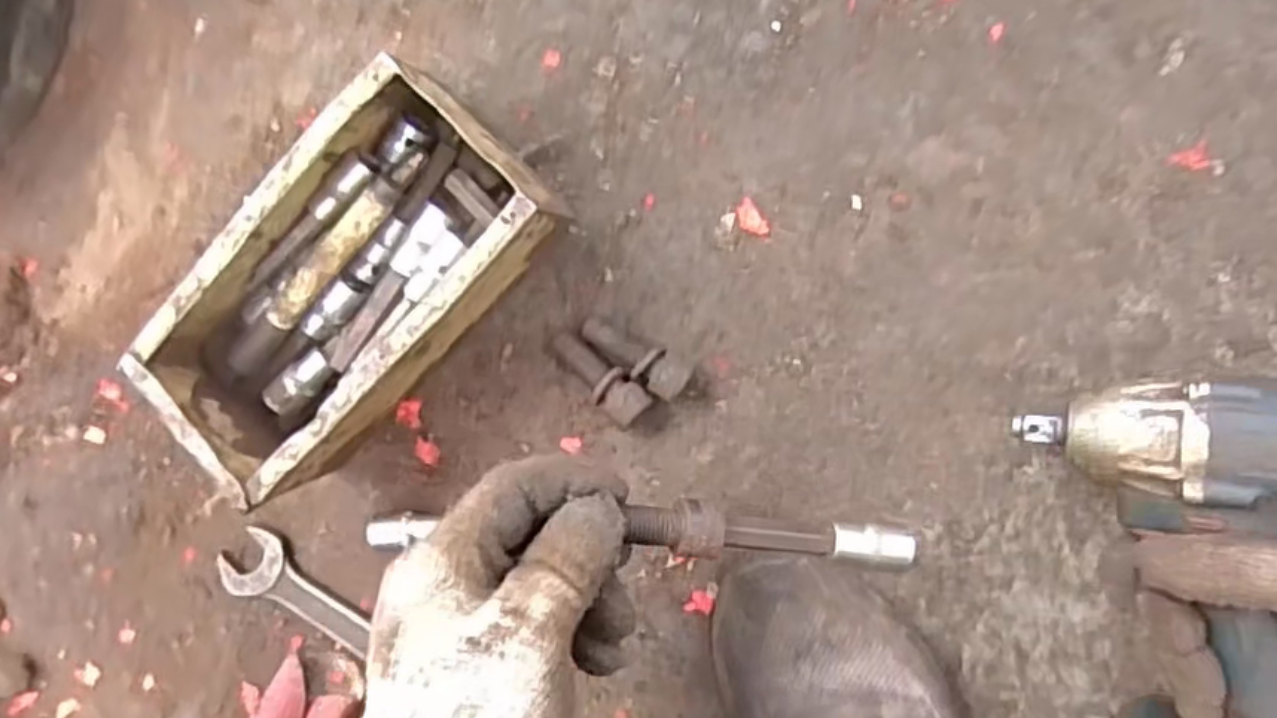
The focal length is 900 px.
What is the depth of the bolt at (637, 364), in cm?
47.3
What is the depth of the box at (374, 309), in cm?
45.6
